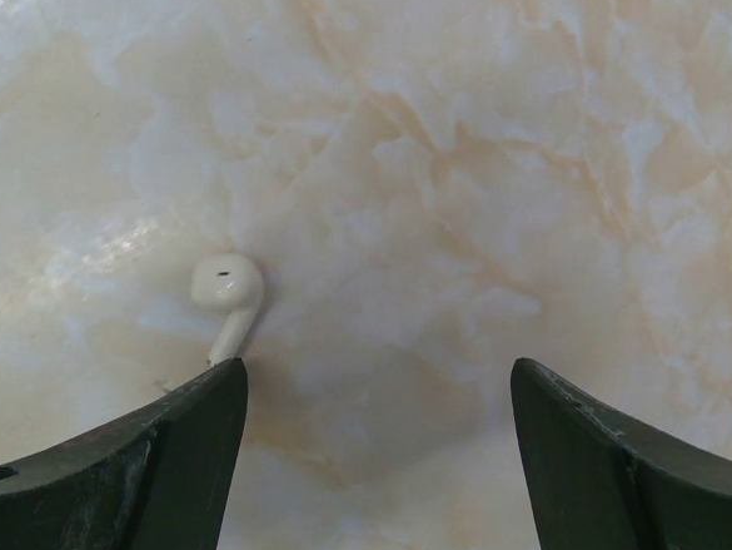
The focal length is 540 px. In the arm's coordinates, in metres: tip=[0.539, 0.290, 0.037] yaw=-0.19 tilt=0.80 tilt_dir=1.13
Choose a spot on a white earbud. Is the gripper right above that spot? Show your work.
White earbud: at (227, 291)
Where the gripper would land: (367, 361)
Gap right in the picture ≈ -0.040 m
Gap up in the picture ≈ 0.022 m
Picture right, in the arm's axes = (cos(yaw), sin(yaw)) = (cos(-0.19), sin(-0.19)) = (0.982, -0.189)
Picture up, in the arm's axes = (-sin(yaw), cos(yaw)) = (0.189, 0.982)
Move = gap right × picture right + gap up × picture up = -0.040 × (0.982, -0.189) + 0.022 × (0.189, 0.982) = (-0.035, 0.029) m
Target = tip + move = (0.539, 0.290) + (-0.035, 0.029) = (0.504, 0.319) m
Length of the move = √((-0.035)² + 0.029²) = 0.045 m
Lined up (within 0.02 m)? 0.045 ≥ 0.02, so no
